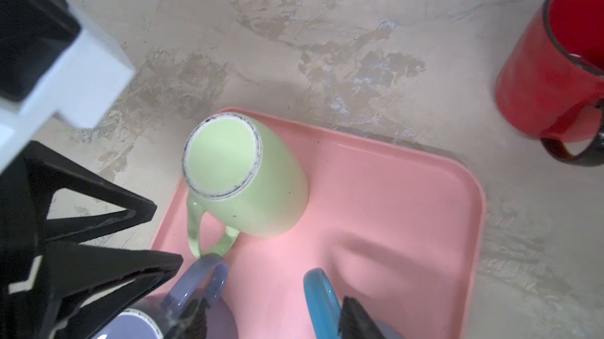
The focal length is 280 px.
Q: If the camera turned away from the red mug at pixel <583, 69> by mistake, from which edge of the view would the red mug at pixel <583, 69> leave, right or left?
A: Right
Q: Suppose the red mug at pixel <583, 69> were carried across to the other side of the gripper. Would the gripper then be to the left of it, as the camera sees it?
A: No
